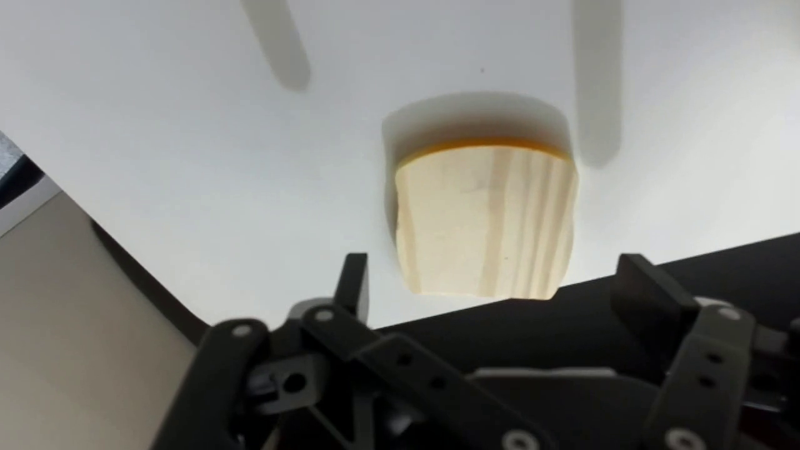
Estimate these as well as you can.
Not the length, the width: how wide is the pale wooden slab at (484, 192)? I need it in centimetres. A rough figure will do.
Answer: 6cm
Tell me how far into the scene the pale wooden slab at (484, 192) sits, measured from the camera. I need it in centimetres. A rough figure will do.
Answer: 16cm
